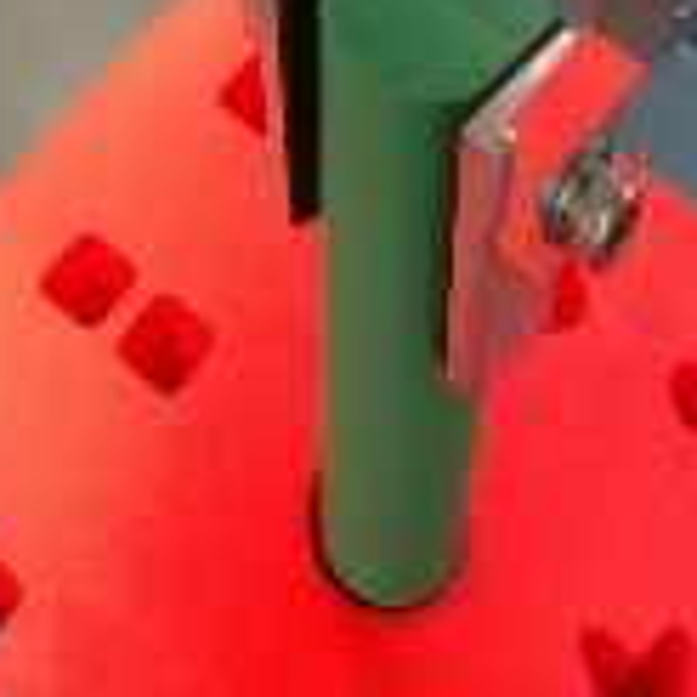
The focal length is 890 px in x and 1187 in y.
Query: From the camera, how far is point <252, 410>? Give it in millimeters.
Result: 209 mm
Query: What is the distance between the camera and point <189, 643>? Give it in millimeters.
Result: 182 mm
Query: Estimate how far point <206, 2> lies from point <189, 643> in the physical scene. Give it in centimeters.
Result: 15.3 cm
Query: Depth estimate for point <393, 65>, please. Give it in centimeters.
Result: 11.9 cm
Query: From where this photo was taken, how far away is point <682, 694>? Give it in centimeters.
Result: 19.1 cm
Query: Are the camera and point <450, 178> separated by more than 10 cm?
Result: Yes
